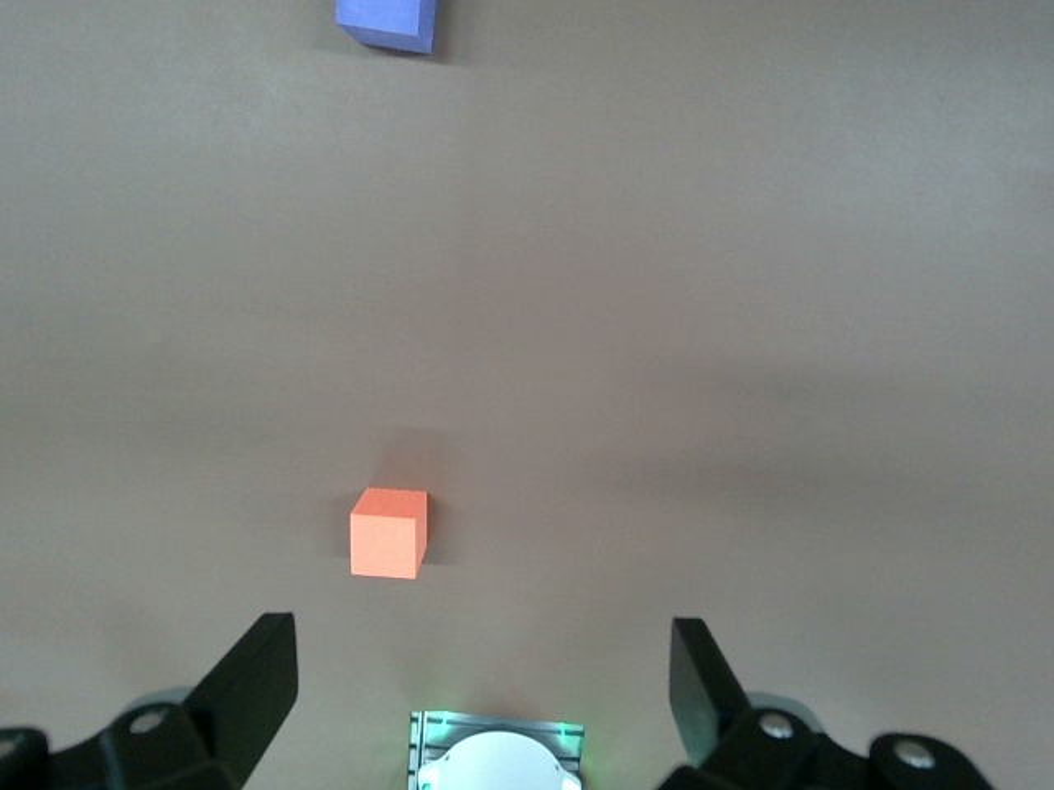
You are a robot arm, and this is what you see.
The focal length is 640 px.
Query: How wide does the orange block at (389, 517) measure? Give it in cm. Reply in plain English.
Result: To fit around the orange block at (389, 517), the fingers should spread 7.1 cm.
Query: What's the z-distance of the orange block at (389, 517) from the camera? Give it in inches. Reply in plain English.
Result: Looking through the camera, the orange block at (389, 517) is about 22.9 in away.
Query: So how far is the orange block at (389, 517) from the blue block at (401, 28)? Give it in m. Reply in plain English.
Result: The orange block at (389, 517) and the blue block at (401, 28) sit about 0.398 m from each other.
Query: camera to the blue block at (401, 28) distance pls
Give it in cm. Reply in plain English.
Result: Looking through the camera, the blue block at (401, 28) is about 45.5 cm away.
